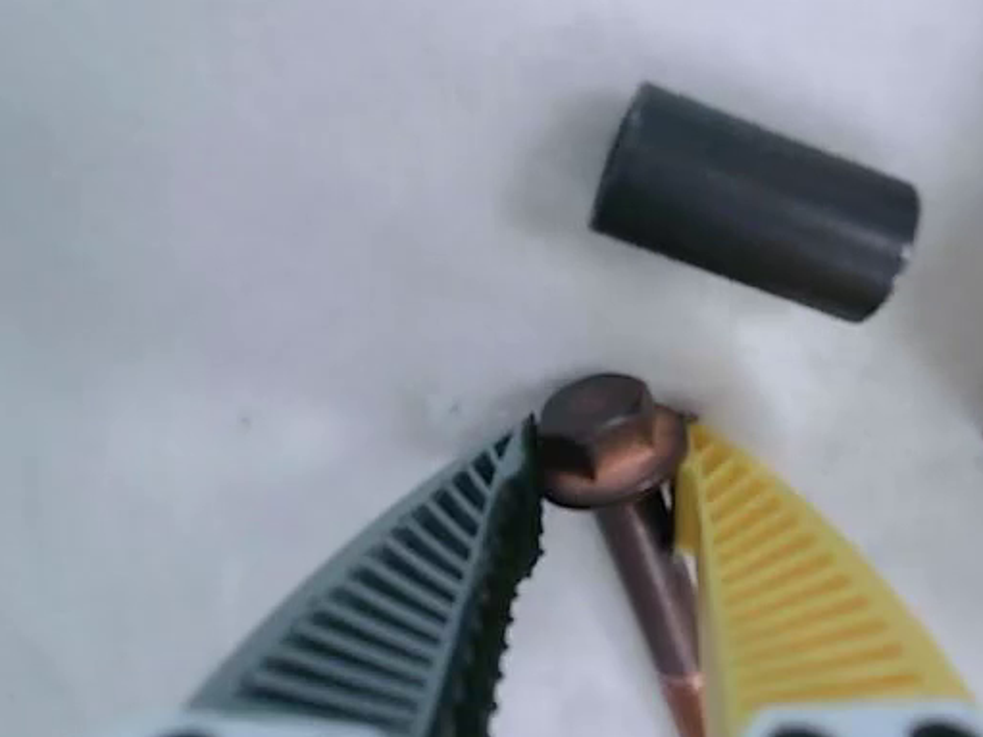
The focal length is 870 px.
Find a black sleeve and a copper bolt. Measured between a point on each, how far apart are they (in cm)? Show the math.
Black sleeve: at (755, 199), depth ≈ 9.7 cm
Copper bolt: at (610, 439), depth ≈ 11.1 cm
Offset across the image ≈ 3.3 cm
Depth offset = 11.1 − 9.7 = 1.4 cm
Distance = √(offset across the image² + depth offset²) = √(3.3² + 1.4²) = 3.6 cm
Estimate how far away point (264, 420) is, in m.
0.123
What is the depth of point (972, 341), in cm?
11.7
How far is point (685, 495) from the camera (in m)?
0.114
